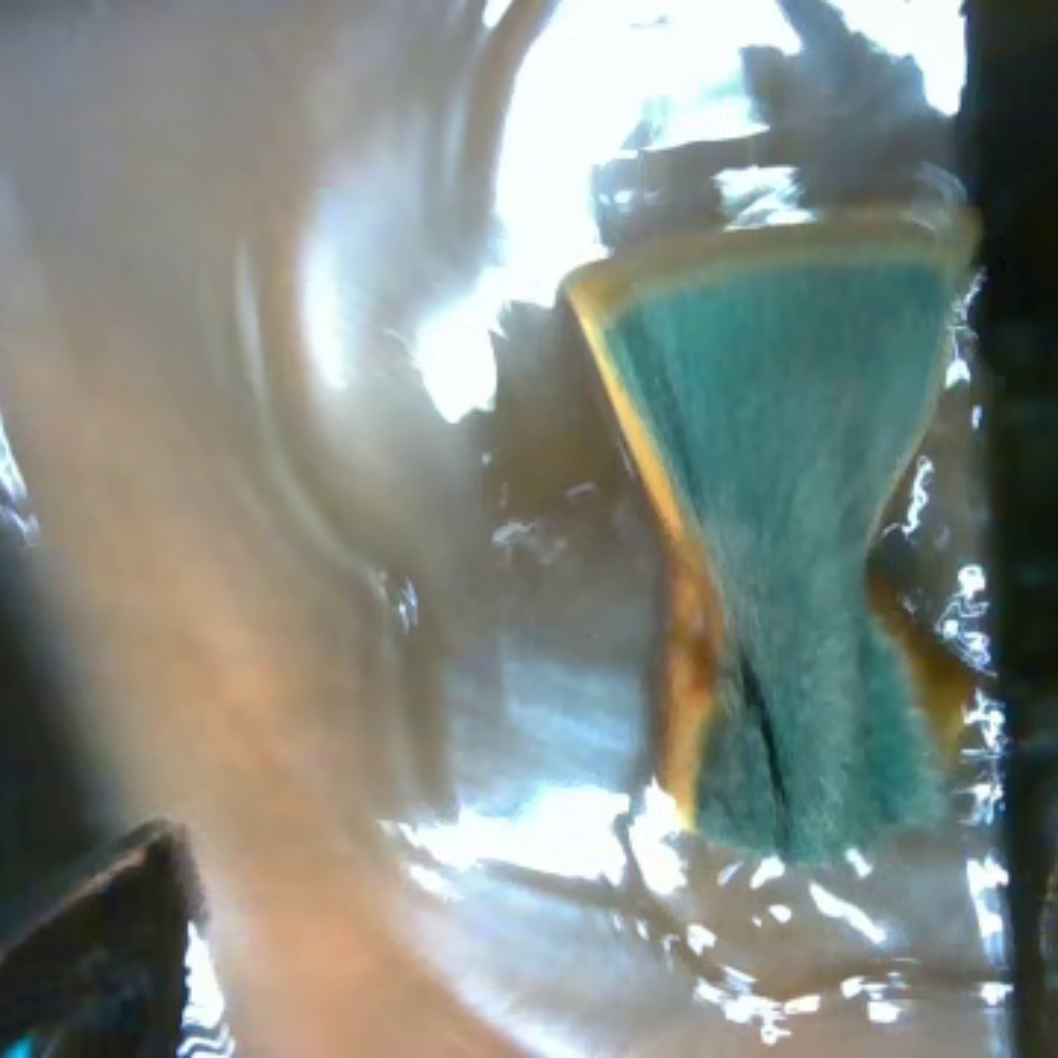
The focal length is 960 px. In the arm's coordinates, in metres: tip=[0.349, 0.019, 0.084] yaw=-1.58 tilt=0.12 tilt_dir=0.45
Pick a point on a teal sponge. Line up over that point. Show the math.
Teal sponge: at (792, 530)
Going straight down, the gripper lands at: (648, 563)
Error right in the image ≈ 0.023 m
Error up in the image ≈ 0.017 m
Image right, in the arm's axes = (cos(yaw), sin(yaw)) = (cos(-1.58), sin(-1.58)) = (-0.009, -1.000)
Image up, in the arm's axes = (-sin(yaw), cos(yaw)) = (1.000, -0.009)
Move = error right · image right + error up · image up = 0.023 · (-0.009, -1.000) + 0.017 · (1.000, -0.009) = (0.017, -0.023) m
Target = tip + move = (0.349, 0.019) + (0.017, -0.023) = (0.366, -0.004) m
Length of the move = √(0.017² + (-0.023)²) = 0.029 m
Lined up already (within 0.02 m)? 0.029 ≥ 0.02, so no
